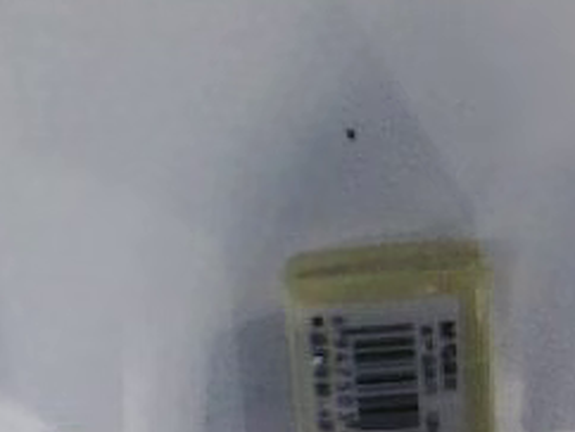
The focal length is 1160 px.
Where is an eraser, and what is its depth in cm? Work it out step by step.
Location: (390, 388)
Opposite edges: (295, 399), (492, 385)
Size in pixels = √((492 - 295)² + (399 - 385)²) = 197 px
Physical size ≈ 2.1 cm
Distance = focal length · physical size / size in pixels = 1160 · 2.1 / 197 = 12.4 cm
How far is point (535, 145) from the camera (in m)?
0.132
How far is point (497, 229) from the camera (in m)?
0.134
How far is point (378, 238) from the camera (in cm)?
13.5
